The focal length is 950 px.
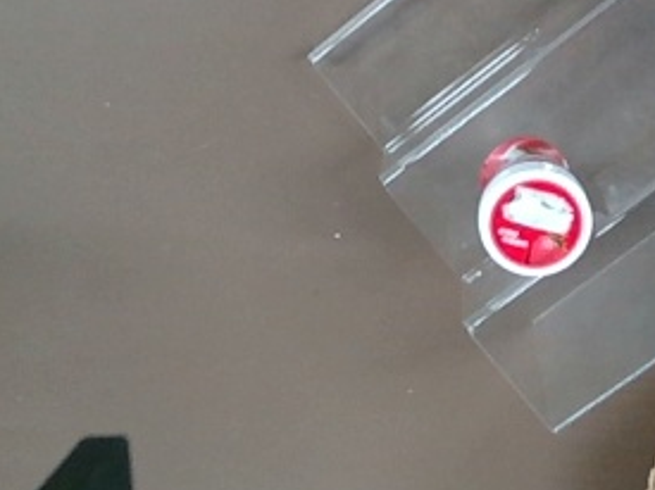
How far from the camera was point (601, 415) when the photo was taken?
63.4 centimetres

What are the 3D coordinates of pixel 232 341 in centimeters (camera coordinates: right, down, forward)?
(-6.1, 6.2, 65.3)

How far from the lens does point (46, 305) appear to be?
0.66m

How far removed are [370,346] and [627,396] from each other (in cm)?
17.5

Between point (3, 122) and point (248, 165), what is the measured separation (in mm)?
154

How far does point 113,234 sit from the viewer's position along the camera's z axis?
64.0 cm

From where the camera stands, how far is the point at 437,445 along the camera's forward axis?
657 mm

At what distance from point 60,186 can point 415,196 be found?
0.23m

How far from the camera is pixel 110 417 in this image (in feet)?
2.31

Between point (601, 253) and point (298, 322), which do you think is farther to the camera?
point (298, 322)

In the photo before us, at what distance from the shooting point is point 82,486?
0.13 meters

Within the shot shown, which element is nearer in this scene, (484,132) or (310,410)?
(484,132)

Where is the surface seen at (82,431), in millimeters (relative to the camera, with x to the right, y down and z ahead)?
(-168, 128, 721)

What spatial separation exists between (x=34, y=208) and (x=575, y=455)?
1.281ft

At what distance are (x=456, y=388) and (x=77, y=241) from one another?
26.4cm

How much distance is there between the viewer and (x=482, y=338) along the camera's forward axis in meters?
0.60

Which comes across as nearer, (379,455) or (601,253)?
(601,253)

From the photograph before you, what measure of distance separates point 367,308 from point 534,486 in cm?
17.0

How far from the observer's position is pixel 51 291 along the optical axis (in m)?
0.66

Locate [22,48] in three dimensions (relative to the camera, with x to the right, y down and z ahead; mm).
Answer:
(-186, -123, 607)

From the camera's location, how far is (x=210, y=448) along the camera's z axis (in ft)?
2.23
